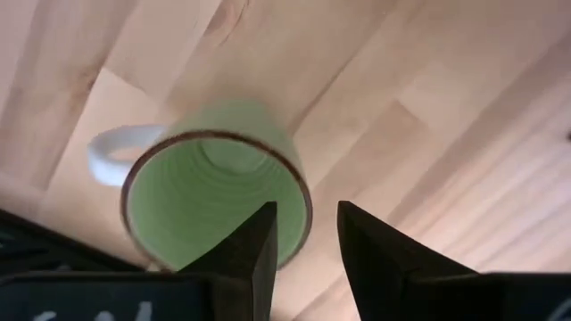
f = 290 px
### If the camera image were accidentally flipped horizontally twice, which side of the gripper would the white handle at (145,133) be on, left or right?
Left

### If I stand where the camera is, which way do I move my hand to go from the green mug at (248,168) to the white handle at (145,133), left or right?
Left

